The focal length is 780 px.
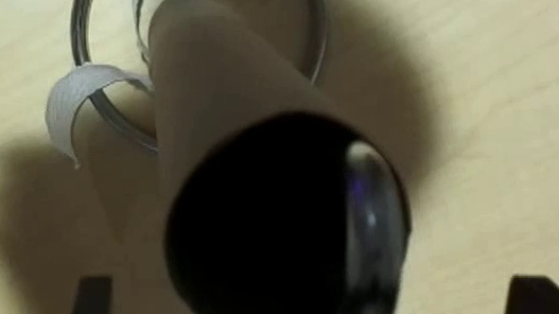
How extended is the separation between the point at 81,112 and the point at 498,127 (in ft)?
0.78

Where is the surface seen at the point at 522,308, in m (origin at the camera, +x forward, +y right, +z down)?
(0.162, 0.048, 0.030)

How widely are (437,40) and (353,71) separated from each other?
0.156ft

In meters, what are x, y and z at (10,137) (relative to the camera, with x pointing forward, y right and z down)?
(0.412, -0.147, -0.011)

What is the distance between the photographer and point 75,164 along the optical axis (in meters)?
0.42

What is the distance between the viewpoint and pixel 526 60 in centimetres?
46.2

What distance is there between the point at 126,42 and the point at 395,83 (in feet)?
0.49

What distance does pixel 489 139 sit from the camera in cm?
47.1

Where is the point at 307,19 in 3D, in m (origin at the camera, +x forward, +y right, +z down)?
(0.427, 0.013, -0.072)

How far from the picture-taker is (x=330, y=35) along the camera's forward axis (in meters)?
0.43

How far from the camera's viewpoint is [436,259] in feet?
1.60

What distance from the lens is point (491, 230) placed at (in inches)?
19.26

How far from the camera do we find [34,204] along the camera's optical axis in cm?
42.5

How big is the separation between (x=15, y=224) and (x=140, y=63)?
0.12m

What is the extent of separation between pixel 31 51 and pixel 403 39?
0.658 ft

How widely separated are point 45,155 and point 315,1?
0.546 ft

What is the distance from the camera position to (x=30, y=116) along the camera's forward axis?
1.349 ft

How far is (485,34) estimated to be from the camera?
45.3cm
